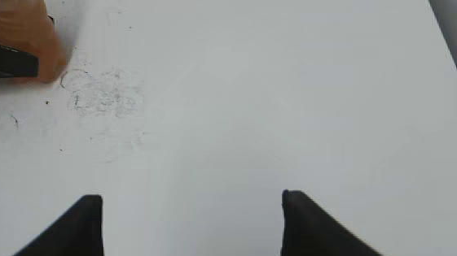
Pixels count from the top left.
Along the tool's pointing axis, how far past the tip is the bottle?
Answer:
Approx. 9.5 inches.
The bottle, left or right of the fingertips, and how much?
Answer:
5.6 inches left.
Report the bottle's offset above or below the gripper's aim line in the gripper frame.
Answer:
1.6 inches up.
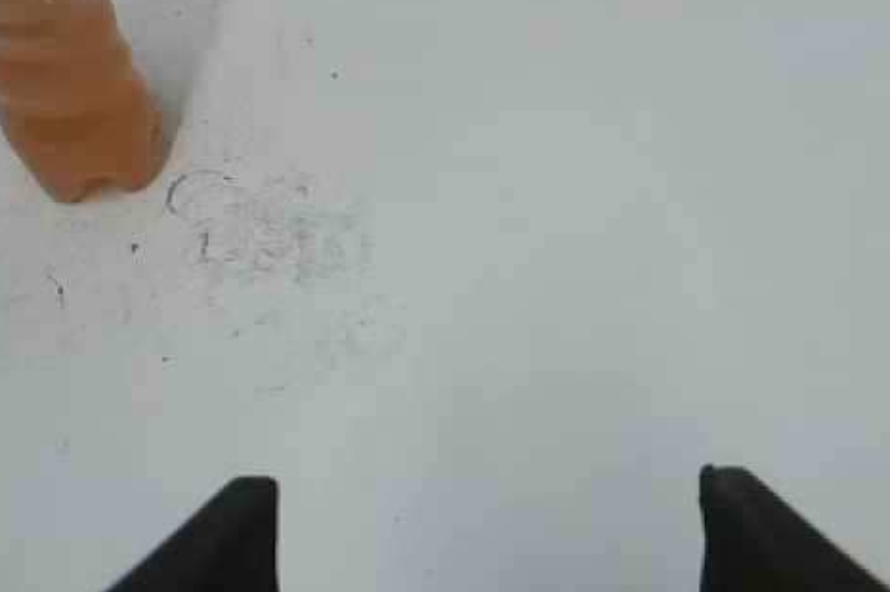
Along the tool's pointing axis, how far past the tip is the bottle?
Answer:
Approx. 9.4 inches.
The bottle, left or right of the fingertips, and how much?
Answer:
5.9 inches left.
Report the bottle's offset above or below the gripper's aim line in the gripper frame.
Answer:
1.9 inches up.
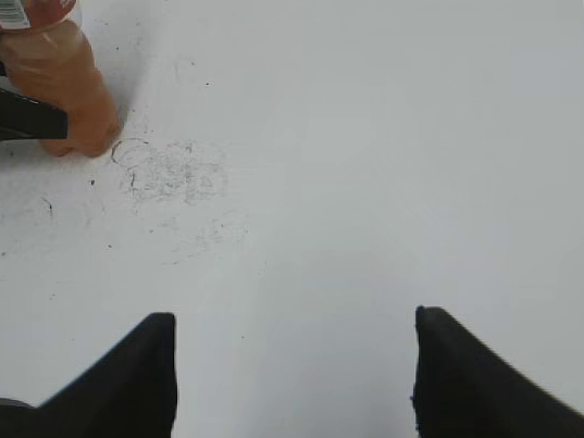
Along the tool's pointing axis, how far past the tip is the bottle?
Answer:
Approx. 9.4 inches.
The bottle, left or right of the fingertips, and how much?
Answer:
5.8 inches left.
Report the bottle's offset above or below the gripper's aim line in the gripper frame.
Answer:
1.8 inches up.
